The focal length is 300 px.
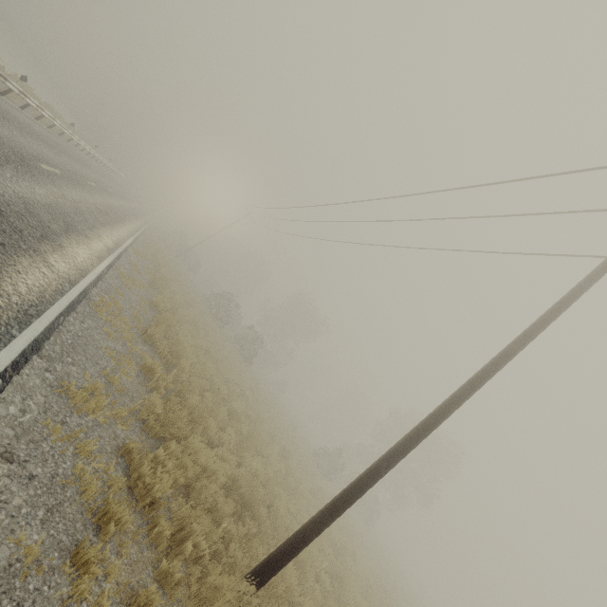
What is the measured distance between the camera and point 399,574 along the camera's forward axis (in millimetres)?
27438

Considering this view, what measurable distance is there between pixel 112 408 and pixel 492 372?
708 cm

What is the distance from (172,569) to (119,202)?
2734cm

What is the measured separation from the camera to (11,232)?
5777mm

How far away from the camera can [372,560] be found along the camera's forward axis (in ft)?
57.8

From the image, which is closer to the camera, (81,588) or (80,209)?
(81,588)

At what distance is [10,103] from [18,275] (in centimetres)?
1431

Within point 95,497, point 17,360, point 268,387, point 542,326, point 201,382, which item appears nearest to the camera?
point 95,497

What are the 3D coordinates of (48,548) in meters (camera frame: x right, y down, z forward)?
(-2.46, 2.37, 2.94)

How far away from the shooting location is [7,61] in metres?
27.6

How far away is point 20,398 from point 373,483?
17.4 ft

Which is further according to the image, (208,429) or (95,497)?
(208,429)

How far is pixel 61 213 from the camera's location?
9172 millimetres

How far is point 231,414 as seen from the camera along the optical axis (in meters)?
11.8

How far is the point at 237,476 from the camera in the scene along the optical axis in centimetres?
836

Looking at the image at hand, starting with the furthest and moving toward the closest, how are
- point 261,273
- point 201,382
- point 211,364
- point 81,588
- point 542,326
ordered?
point 261,273 > point 211,364 > point 201,382 > point 542,326 > point 81,588

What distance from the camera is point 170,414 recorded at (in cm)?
617

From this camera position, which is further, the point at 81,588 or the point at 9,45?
the point at 9,45

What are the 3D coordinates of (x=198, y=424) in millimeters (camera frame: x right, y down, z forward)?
(-2663, 3072, 7711)
